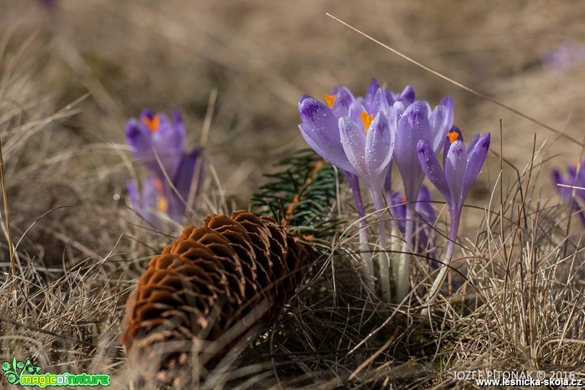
**Give me the width of the pine cone, please. Roughly is fine.**
5 cm

**what's the real distance the crocus petal at pixel (407, 146) to the pine cone at pixel (212, 289)
Roughly is fine.**
12 cm

**Determine the physical width of the cluster of crocus flowers at pixel (414, 158). Roughly is fine.**
10 cm

**Which is at a greater distance from the camera, the white flower stem at pixel (382, 247) or the pine cone?**
the white flower stem

**Is the purple crocus flower at pixel (357, 144)'s width under 8 cm? Reply YES or NO.**
YES

